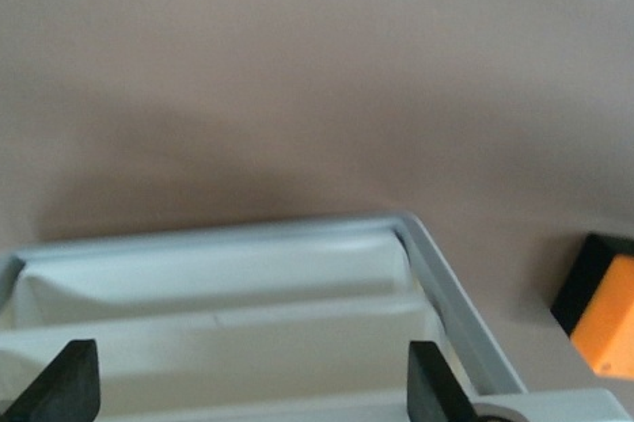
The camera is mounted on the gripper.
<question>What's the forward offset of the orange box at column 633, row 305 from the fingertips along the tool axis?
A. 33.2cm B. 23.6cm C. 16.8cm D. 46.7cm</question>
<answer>C</answer>
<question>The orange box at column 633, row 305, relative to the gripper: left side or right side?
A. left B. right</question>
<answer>B</answer>
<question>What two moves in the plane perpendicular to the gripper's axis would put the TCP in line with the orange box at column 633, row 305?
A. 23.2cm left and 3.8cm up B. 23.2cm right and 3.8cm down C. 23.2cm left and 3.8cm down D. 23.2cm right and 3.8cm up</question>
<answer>B</answer>
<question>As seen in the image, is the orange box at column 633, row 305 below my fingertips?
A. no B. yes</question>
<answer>A</answer>
